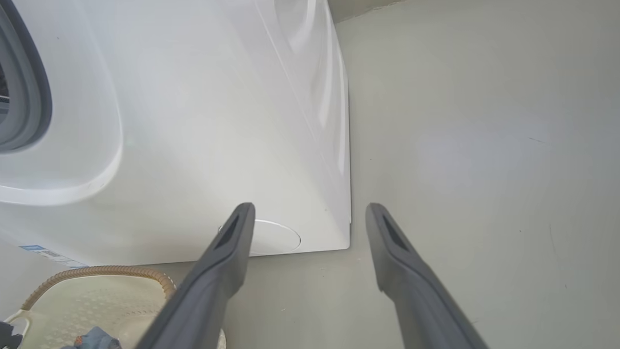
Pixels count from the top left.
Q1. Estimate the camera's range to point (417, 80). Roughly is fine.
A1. The depth is 53 cm.

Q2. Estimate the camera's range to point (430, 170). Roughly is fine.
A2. The depth is 41 cm.

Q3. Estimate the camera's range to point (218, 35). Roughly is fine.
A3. The depth is 15 cm.

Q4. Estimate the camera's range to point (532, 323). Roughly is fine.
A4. The depth is 27 cm.

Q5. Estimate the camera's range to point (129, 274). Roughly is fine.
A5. The depth is 32 cm.

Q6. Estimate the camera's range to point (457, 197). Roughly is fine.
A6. The depth is 37 cm.

